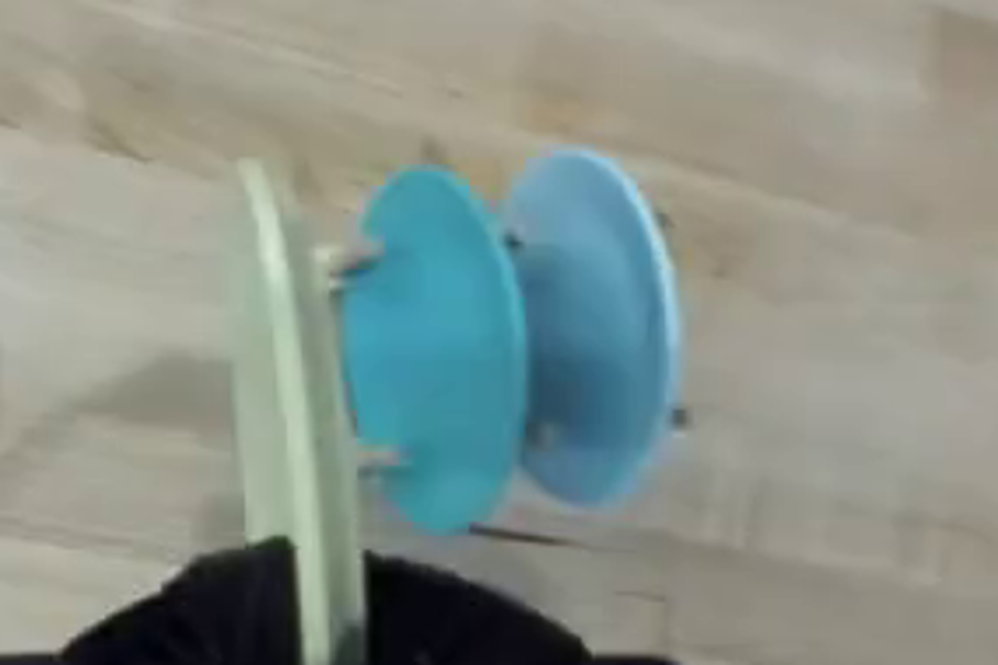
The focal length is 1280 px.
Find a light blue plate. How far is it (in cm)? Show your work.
Position in the image: (428, 302)
Endpoints: (414, 168), (455, 530)
Size in the image = sqrt((455 - 414)^2 + (530 - 168)^2) = 364 px
Actual size ≈ 11.1 cm
Distance = focal length * actual size / size in the image = 1280 * 11.1 / 364 = 39.0 cm
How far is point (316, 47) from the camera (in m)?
0.454
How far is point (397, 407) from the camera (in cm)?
42.7
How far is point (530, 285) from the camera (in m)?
0.431
